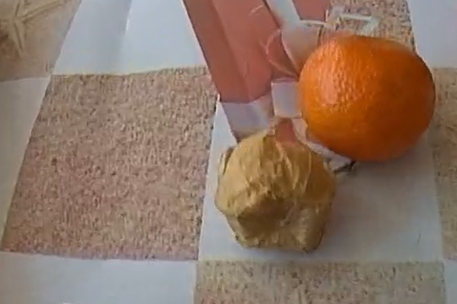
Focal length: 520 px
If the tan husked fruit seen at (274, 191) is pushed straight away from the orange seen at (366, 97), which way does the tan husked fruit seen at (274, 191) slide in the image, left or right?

left

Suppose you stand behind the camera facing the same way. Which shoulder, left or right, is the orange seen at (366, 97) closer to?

right

